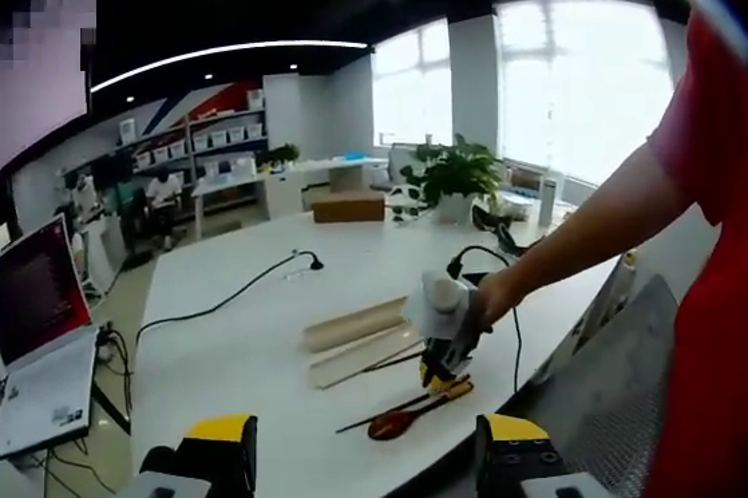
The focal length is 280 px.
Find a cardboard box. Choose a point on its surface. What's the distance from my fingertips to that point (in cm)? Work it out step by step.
Where the fingertips would meet: pixel (373, 396), depth ~ 12.4 cm
Cardboard box: pixel (347, 205), depth ~ 112.8 cm
Ahead = object depth - fingertip depth = 112.8 - 12.4 = 100.4 cm
Right of the fingertips ~ -12.9 cm
Down from the fingertips ~ -38.8 cm
Total distance = sqrt(ahead**2 + right**2 + down**2) = sqrt(100.4**2 + (-12.9)**2 + (-38.8)**2) = 108.4 cm
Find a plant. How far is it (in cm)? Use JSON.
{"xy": [462, 168], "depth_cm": 101.9}
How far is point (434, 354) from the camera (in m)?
0.376
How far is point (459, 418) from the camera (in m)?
0.369
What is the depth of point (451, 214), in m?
1.125
